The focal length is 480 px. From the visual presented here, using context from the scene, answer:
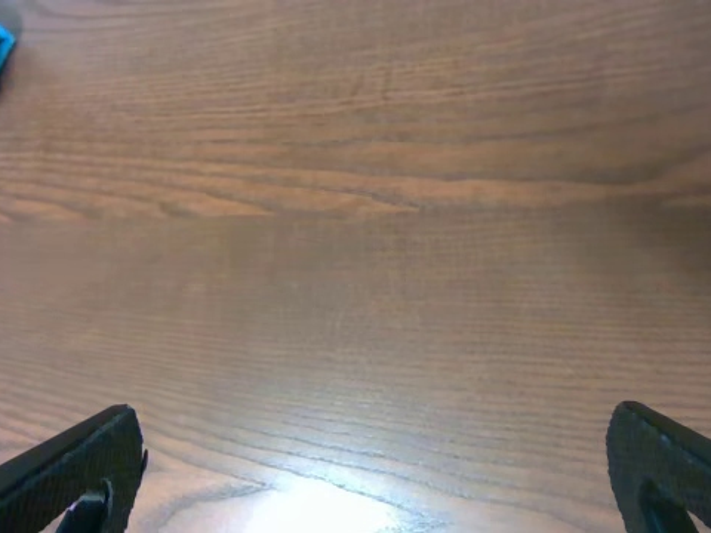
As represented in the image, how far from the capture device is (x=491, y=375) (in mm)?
273

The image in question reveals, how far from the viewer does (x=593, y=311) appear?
0.862 feet

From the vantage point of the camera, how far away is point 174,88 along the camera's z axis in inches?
16.16

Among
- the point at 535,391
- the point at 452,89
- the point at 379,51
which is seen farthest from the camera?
the point at 379,51

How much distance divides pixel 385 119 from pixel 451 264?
0.378ft

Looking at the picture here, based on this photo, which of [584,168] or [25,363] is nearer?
[584,168]

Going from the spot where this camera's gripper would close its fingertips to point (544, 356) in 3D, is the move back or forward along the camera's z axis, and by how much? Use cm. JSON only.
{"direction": "forward", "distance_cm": 17.1}

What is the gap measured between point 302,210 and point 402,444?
0.168m

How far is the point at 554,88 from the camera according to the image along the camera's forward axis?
0.981 feet

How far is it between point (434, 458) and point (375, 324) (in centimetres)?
8.5

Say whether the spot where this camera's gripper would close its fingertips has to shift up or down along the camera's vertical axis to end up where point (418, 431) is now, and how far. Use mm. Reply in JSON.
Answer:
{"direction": "down", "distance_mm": 62}

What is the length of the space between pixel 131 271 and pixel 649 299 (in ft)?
1.175

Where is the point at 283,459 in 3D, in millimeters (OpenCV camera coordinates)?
(-45, 122, 303)

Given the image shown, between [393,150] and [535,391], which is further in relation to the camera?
[393,150]

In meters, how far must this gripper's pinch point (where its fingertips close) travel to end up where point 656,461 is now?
0.050

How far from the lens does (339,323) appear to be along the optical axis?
1.022 feet

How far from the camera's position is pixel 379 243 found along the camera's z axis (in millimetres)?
315

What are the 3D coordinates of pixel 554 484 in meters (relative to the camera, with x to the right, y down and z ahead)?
(0.105, 0.115, 0.250)

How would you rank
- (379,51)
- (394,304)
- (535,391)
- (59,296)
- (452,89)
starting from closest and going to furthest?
(535,391)
(394,304)
(452,89)
(379,51)
(59,296)

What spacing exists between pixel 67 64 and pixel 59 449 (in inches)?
19.90

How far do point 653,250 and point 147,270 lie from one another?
34.6 centimetres

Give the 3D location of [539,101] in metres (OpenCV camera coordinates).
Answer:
(0.117, -0.105, 0.300)

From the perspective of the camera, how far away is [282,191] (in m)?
0.350

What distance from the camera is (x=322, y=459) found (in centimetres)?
29.5

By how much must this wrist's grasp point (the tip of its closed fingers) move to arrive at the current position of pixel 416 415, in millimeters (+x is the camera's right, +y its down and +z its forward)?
(34, 53, 187)

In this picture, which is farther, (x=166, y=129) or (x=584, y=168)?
(x=166, y=129)

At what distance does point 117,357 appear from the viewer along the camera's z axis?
1.200ft
